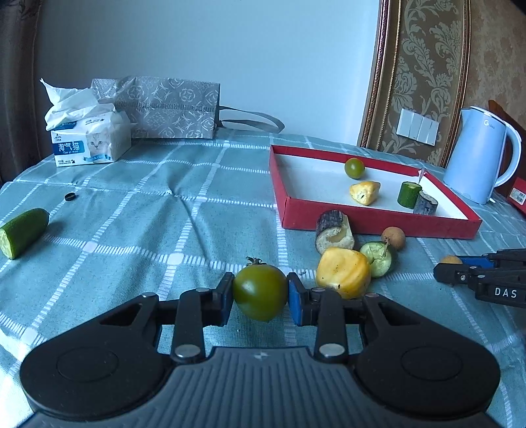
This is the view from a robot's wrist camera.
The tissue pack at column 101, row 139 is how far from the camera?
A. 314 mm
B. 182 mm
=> A.
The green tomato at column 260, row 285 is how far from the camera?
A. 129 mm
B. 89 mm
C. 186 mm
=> A.
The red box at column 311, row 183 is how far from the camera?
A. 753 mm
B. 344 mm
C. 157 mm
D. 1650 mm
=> B.
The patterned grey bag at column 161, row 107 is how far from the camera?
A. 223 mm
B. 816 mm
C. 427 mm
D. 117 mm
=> C.
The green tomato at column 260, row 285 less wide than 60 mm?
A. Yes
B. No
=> A.
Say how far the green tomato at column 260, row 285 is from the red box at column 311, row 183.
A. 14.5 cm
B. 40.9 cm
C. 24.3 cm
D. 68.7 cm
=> C.
